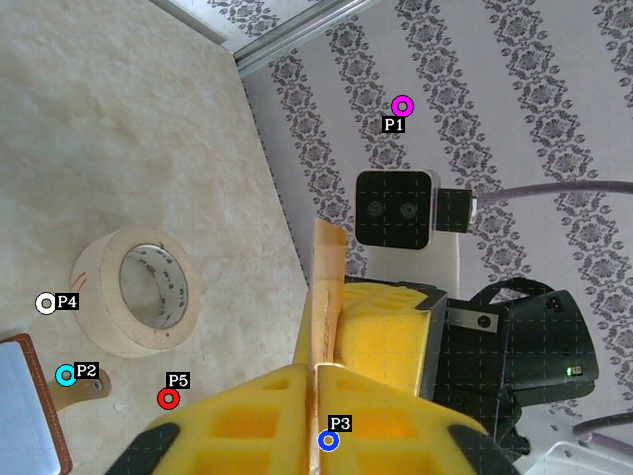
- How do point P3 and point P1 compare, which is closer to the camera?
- Point P3
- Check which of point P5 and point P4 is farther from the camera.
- Point P5
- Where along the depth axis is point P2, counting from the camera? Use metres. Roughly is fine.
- 0.29m
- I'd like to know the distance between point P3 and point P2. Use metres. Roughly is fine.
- 0.31m
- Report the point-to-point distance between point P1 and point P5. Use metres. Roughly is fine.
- 0.60m
